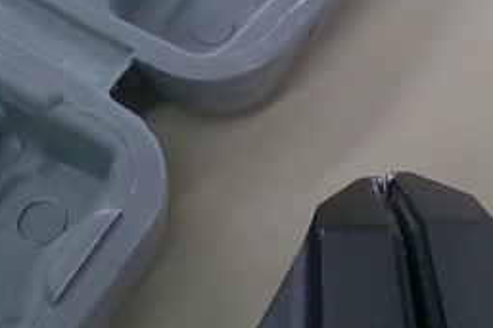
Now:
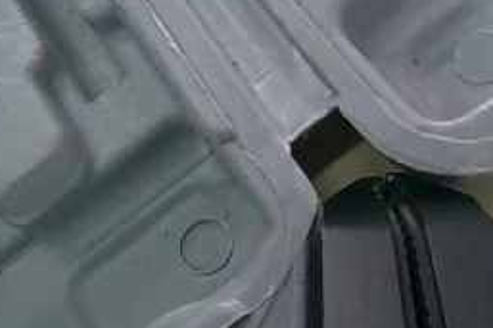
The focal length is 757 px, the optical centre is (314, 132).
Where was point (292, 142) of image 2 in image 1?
moved
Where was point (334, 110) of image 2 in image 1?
moved
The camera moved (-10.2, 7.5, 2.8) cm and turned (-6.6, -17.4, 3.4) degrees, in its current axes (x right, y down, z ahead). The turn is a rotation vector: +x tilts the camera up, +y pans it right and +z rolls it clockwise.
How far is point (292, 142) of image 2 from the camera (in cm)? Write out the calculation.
Match in image 1: it moved, so can't triangulate
Estimated depth ~ 8.9 cm
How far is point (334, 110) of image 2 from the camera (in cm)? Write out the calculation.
Match in image 1: it moved, so can't triangulate
Estimated depth ~ 8.9 cm
